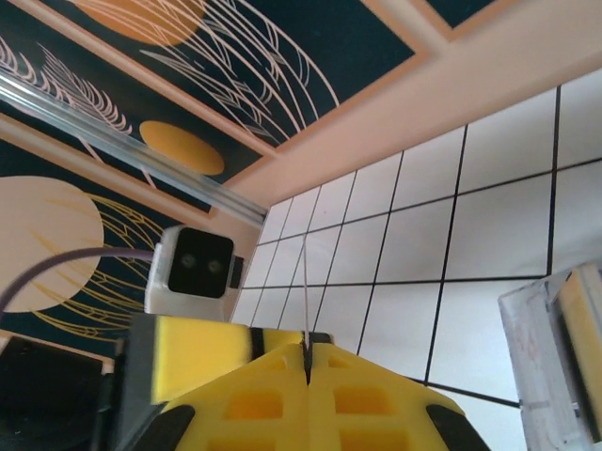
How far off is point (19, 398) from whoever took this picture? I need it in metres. 0.209 metres
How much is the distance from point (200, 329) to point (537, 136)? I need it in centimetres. 36.0 centimetres
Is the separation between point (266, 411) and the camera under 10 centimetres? yes
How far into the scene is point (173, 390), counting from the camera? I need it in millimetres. 137 millimetres
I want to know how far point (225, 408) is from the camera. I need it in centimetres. 6.7 centimetres
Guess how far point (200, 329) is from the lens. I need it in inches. 5.9 inches
